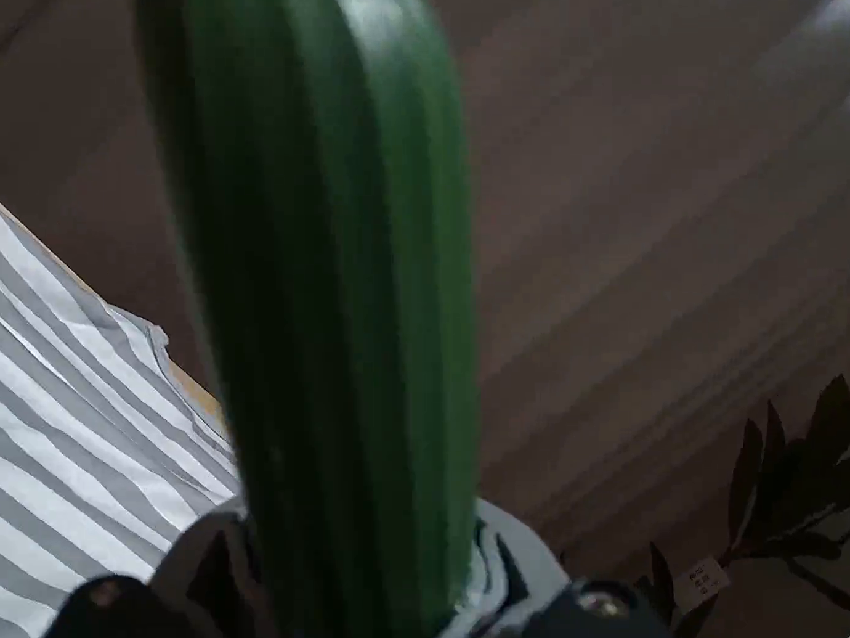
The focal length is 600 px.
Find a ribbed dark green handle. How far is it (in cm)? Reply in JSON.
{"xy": [303, 90], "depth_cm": 5.4}
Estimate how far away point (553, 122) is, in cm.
106.6
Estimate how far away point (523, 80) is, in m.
1.029
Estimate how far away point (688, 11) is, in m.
1.030
